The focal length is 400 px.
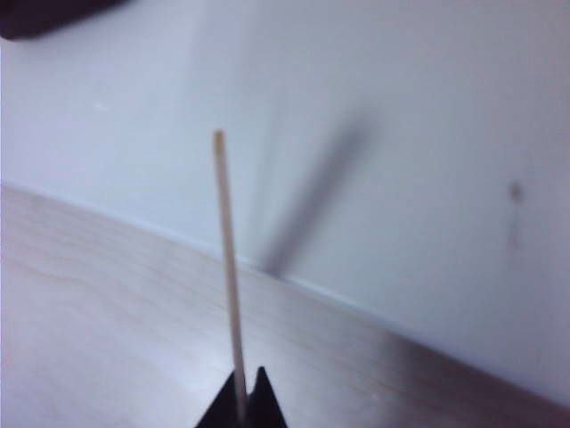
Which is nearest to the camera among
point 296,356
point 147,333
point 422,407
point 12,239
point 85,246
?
point 422,407

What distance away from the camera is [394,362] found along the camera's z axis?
0.379 feet

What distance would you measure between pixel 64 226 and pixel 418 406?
0.195 meters

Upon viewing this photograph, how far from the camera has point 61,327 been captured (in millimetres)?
203

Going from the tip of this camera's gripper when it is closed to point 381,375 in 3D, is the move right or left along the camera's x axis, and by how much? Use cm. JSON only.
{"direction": "right", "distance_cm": 3.5}

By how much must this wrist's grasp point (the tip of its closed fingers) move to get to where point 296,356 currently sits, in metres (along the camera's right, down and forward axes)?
(0.011, 0.010, 0.036)

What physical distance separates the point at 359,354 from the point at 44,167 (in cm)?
11.7

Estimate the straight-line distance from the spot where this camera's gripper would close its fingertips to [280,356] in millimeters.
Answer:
41

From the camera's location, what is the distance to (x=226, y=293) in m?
0.151

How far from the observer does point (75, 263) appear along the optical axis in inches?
8.17

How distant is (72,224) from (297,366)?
150 mm

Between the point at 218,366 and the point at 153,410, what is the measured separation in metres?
0.038

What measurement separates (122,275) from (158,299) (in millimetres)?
27

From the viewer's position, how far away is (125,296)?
0.182 meters

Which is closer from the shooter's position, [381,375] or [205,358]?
[381,375]

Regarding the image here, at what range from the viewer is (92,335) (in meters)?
0.189

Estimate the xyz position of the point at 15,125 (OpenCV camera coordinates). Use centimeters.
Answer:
(-10.0, -3.2, 14.9)

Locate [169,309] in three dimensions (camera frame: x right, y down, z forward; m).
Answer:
(-0.049, 0.040, 0.166)

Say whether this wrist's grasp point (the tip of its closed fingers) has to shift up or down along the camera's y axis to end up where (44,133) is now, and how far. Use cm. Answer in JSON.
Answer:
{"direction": "up", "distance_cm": 6.4}

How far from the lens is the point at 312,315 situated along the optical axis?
0.432ft

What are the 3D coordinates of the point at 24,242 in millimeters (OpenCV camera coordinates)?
(-156, 17, 239)

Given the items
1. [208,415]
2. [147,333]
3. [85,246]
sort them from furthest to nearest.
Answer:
[85,246] → [147,333] → [208,415]

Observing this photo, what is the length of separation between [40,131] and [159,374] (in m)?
0.100

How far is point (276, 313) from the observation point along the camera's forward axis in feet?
0.456

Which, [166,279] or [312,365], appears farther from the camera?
[166,279]

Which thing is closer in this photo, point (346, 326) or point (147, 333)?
point (346, 326)

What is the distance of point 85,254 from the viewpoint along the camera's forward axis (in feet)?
0.670
